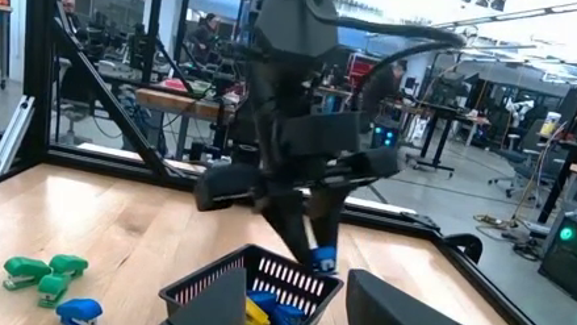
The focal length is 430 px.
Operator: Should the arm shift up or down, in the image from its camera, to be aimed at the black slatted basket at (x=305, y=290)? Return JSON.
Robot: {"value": "down"}
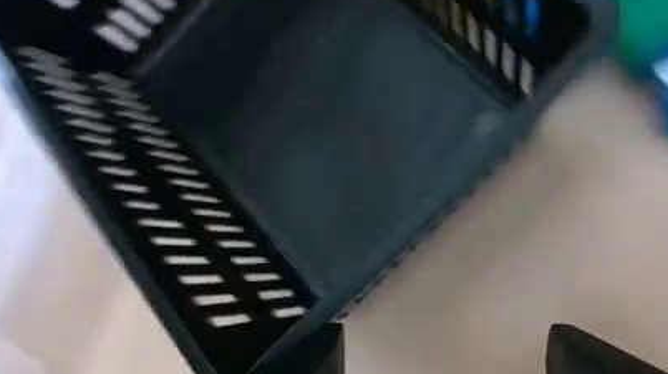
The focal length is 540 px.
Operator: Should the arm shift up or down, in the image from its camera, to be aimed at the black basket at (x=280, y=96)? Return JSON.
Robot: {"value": "up"}
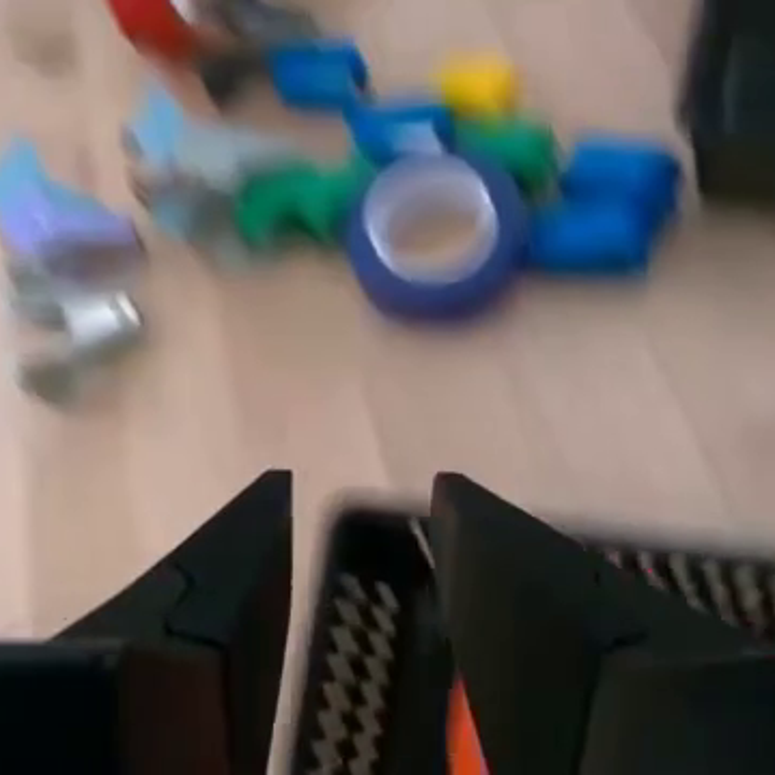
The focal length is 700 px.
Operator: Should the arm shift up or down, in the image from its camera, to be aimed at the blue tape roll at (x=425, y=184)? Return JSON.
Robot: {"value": "up"}
